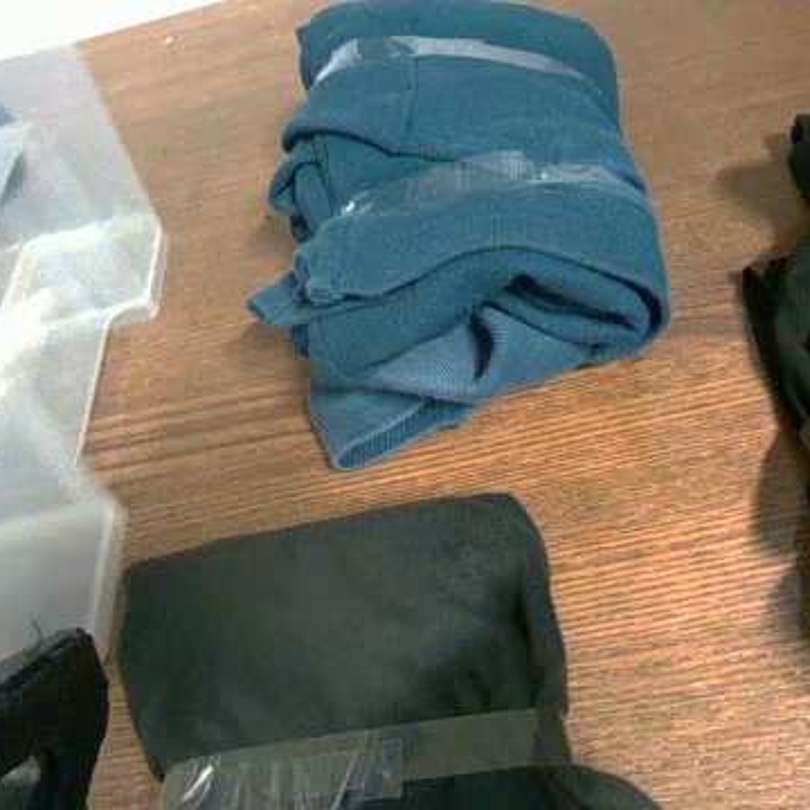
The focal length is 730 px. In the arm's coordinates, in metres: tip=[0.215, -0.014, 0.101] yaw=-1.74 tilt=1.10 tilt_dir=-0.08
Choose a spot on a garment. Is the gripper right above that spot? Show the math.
Garment: pixel (466, 289)
Going straight down, the gripper lands at: (510, 788)
Error right in the picture ≈ -0.006 m
Error up in the picture ≈ 0.135 m
Picture right, in the arm's axes = (cos(yaw), sin(yaw)) = (cos(-1.74), sin(-1.74)) = (-0.168, -0.986)
Picture up, in the arm's axes = (-sin(yaw), cos(yaw)) = (0.986, -0.168)
Move = error right · picture right + error up · picture up = -0.006 · (-0.168, -0.986) + 0.135 · (0.986, -0.168) = (0.134, -0.017) m
Goal = tip + move = (0.215, -0.014) + (0.134, -0.017) = (0.349, -0.031) m
Distance to move = √(0.134² + (-0.017)²) = 0.135 m
Lined up (within 0.02 m)? 0.135 ≥ 0.02, so no
